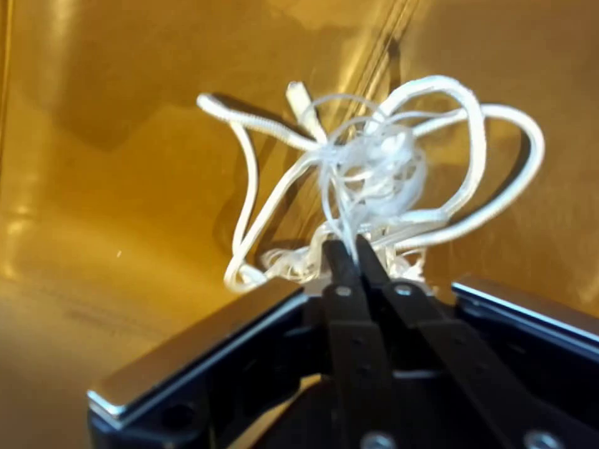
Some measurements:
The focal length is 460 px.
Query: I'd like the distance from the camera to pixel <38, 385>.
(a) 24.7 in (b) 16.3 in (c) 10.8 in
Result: (c) 10.8 in
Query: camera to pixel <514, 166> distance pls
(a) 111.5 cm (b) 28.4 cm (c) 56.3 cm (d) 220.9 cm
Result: (b) 28.4 cm
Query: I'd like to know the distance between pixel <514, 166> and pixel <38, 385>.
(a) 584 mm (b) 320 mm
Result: (b) 320 mm
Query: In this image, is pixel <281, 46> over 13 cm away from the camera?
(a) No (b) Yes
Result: (b) Yes
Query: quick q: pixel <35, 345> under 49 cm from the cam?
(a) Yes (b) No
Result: (a) Yes
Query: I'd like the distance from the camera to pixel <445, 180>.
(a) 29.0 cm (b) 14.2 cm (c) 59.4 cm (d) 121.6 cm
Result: (a) 29.0 cm
